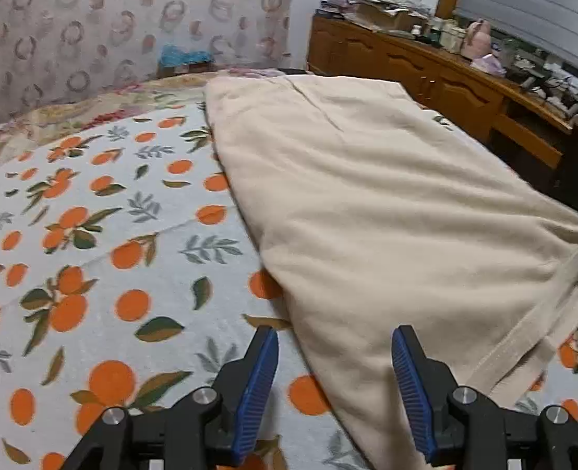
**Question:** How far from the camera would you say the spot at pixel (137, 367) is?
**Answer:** 5.4 inches

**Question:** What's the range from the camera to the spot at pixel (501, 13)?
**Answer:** 46.3 inches

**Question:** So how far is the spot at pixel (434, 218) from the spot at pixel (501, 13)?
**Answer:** 74.6 inches

